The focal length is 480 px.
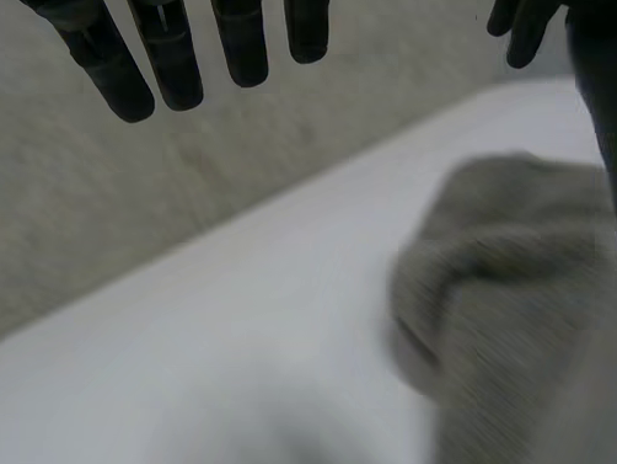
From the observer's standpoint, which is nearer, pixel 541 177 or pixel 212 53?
pixel 541 177

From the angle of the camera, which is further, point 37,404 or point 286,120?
point 286,120

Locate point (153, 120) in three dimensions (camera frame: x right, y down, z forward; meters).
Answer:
(-0.212, -0.153, 0.664)

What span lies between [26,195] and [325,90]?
1.496ft

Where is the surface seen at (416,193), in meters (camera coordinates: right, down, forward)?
(0.132, -0.047, 0.590)

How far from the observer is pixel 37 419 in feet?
1.357

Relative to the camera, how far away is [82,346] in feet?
1.707

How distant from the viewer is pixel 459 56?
907mm

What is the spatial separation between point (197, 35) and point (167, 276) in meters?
0.334

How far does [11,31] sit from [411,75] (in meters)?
0.608

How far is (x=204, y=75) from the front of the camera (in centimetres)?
68.8

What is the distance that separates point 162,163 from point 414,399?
0.512 meters

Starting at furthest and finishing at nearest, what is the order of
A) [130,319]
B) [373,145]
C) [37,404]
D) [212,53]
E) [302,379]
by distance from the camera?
[373,145] → [212,53] → [130,319] → [37,404] → [302,379]

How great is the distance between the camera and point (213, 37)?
26.84 inches

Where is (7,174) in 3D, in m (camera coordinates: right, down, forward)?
(-0.366, -0.071, 0.594)

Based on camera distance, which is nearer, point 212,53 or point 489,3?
point 212,53

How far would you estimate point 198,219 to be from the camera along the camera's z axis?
0.720 metres

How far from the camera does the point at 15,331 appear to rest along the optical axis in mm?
625

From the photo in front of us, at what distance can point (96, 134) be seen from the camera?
63.4cm

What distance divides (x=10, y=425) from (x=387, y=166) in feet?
1.810

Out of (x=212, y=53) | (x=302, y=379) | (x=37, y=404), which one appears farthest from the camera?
(x=212, y=53)

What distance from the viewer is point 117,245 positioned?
2.201 feet

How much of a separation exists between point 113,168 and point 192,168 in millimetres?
106
